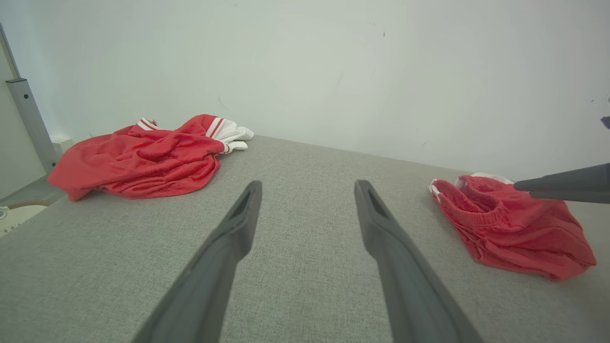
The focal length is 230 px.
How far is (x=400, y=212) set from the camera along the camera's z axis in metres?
0.308

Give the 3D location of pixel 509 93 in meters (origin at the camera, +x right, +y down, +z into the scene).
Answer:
(0.509, -0.221, 0.565)

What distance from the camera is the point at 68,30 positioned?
60.7cm

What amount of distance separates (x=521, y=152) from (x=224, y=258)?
83.9 centimetres

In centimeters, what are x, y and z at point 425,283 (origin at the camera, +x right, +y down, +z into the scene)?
(3.2, 2.8, 6.2)

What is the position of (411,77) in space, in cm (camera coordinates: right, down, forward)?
(26.3, -26.0, 57.4)

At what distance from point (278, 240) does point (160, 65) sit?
0.658 meters

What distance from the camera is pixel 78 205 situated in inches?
10.77

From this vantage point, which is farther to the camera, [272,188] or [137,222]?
[272,188]

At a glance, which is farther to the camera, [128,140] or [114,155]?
[128,140]

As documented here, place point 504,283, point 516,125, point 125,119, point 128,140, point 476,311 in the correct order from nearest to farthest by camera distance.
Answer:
1. point 476,311
2. point 504,283
3. point 128,140
4. point 516,125
5. point 125,119

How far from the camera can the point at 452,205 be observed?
0.293 m

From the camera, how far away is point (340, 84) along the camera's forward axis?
600mm

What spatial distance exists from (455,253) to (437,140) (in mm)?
465

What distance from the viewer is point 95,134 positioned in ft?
2.465

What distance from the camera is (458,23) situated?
0.513 m

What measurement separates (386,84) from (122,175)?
1.910ft

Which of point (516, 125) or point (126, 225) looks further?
point (516, 125)

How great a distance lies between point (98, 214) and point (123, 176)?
5.3 cm

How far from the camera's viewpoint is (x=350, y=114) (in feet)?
2.073

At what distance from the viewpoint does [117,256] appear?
21.8cm

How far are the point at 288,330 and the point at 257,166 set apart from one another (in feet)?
0.813

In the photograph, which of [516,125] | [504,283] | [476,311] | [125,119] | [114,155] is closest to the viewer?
[476,311]
